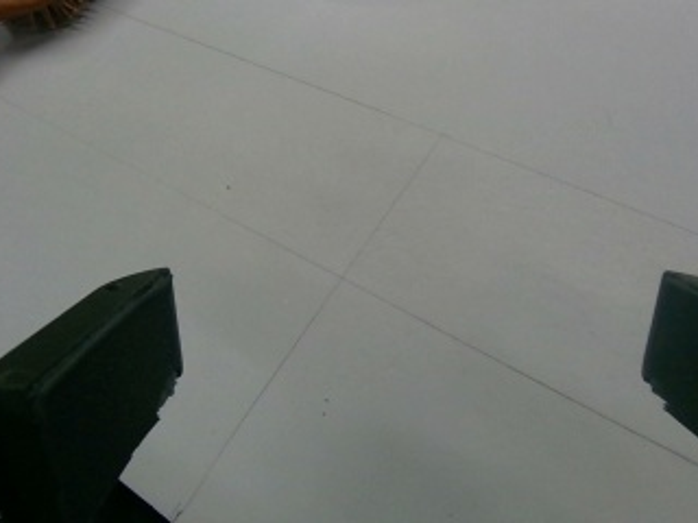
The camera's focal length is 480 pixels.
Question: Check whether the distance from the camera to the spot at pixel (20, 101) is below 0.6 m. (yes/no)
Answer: Yes

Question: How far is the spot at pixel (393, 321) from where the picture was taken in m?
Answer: 0.192 m

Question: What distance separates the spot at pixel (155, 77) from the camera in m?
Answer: 0.279 m

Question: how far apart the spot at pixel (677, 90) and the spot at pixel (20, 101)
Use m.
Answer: 0.362 m

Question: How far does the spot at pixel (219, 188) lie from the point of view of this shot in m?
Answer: 0.234 m

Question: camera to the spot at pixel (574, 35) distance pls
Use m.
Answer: 0.261 m

